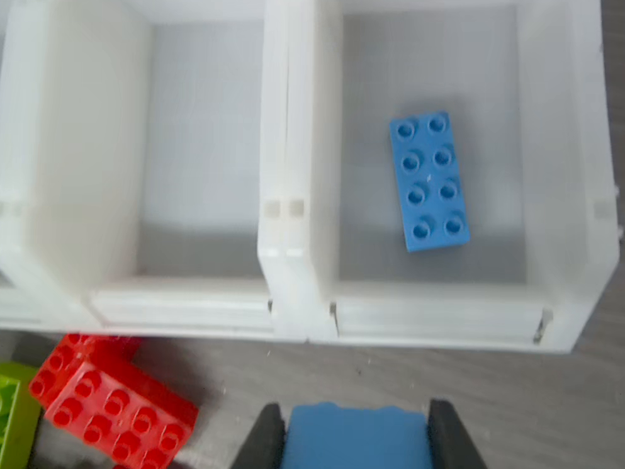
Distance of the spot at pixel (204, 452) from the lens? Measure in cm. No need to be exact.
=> about 26 centimetres
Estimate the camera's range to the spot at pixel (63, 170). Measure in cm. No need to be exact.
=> about 21 centimetres
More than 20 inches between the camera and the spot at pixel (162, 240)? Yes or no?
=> no
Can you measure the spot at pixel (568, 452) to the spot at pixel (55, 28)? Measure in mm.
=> about 306 millimetres
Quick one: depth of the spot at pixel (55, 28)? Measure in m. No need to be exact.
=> about 0.19 metres
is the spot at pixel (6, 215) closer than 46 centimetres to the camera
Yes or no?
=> yes
